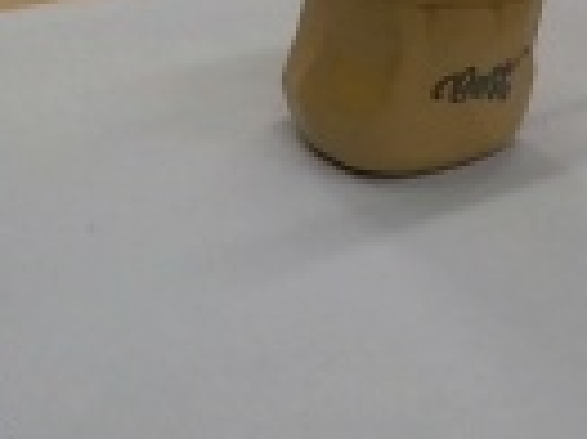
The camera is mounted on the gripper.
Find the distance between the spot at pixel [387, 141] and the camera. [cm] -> 30.4 cm
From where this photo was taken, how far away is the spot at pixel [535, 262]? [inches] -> 11.0 in
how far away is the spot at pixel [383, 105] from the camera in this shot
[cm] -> 30.0 cm
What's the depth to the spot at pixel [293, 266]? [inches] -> 10.7 in
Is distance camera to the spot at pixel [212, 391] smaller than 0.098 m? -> Nope
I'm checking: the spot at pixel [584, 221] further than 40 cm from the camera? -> Nope
